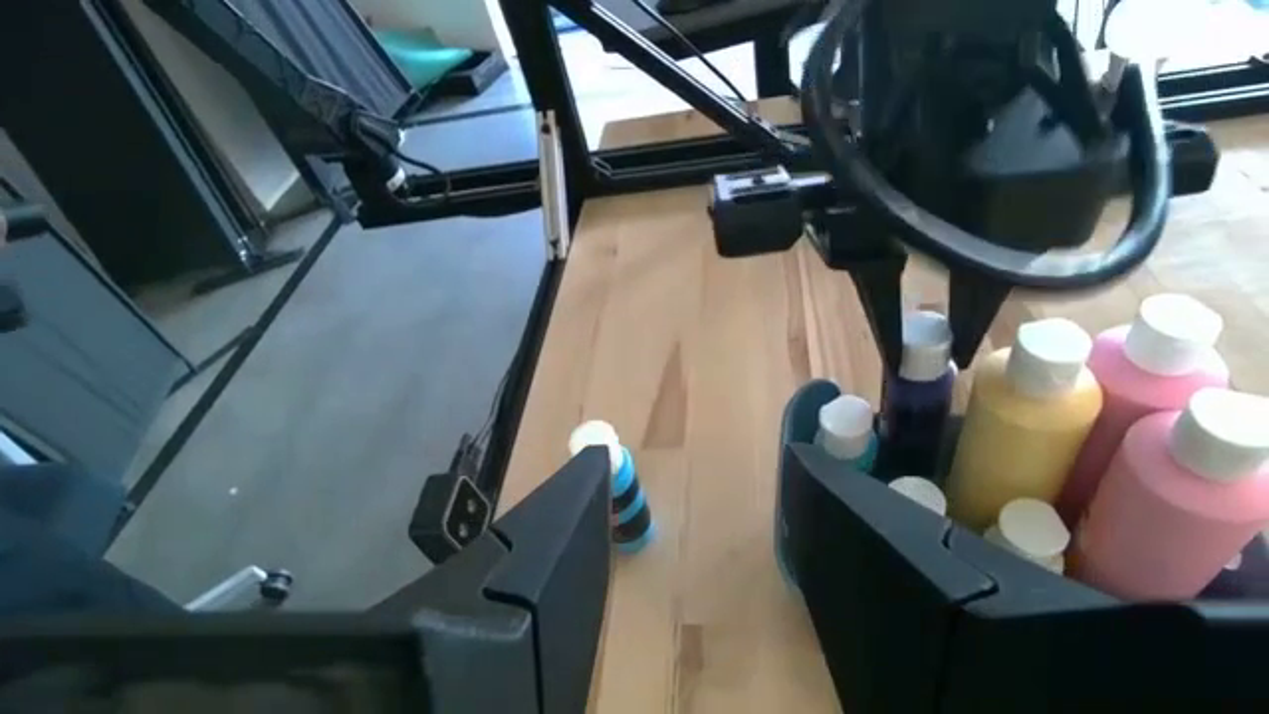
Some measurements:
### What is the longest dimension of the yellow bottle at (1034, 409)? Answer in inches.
About 3.3 in, I think.

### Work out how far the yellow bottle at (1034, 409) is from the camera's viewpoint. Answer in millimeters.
It's 265 mm away.

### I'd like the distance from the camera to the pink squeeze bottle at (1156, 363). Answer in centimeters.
25.8 cm, roughly.

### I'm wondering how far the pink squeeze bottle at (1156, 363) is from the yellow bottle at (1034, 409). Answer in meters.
Straight line: 0.050 m.

